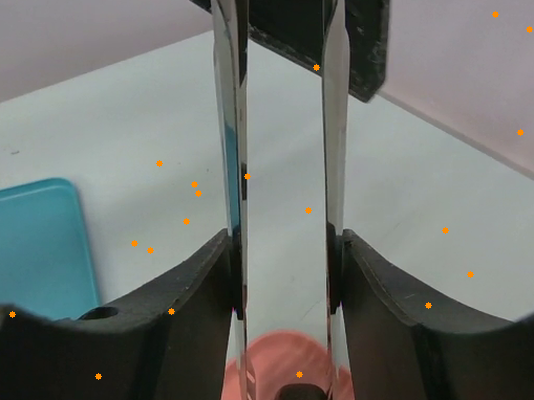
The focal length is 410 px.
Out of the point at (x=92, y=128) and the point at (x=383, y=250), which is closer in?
The point at (x=383, y=250).

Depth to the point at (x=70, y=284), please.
32.4 centimetres.

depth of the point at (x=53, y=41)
53.9 centimetres.

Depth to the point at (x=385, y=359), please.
7.7 centimetres.

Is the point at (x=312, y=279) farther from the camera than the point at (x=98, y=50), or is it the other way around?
The point at (x=98, y=50).

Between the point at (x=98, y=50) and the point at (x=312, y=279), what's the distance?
46.6 centimetres.

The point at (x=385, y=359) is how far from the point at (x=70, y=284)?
30.4 centimetres.

